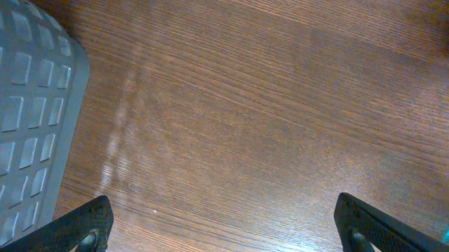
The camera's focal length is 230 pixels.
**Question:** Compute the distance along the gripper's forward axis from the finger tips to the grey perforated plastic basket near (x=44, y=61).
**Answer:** approx. 11.7 cm

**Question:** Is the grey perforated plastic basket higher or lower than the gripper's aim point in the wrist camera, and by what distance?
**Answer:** 3.9 cm up

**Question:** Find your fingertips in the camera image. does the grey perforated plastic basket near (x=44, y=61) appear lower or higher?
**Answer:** higher

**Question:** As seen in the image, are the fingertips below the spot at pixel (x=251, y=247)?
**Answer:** no

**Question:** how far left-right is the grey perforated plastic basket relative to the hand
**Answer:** 14.6 cm left

